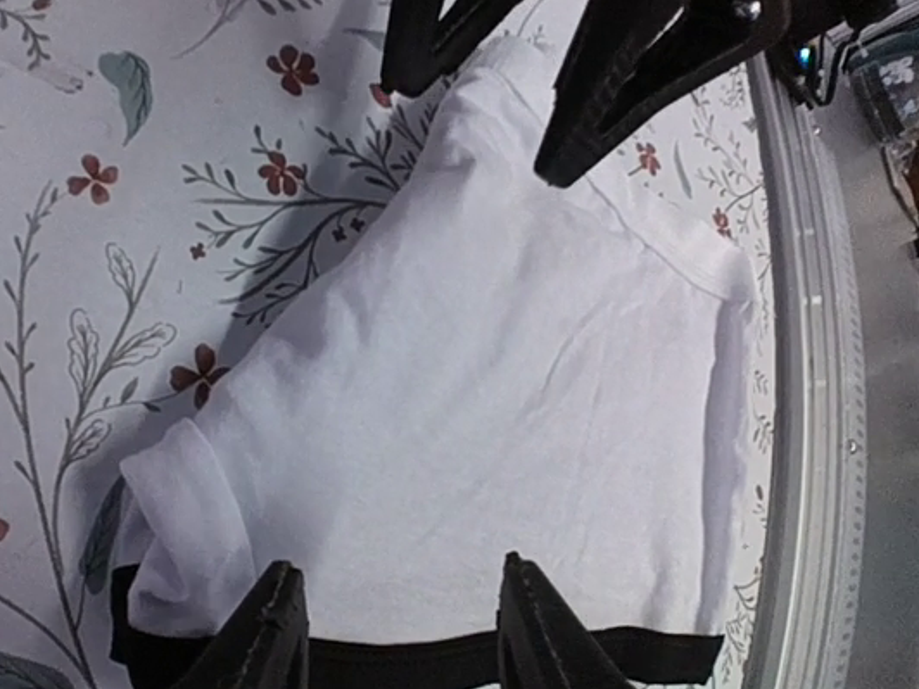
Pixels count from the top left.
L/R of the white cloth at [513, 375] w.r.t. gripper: Right.
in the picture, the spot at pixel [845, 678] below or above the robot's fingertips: Below.
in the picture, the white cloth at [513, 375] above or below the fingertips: Above.
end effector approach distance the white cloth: 3 in.
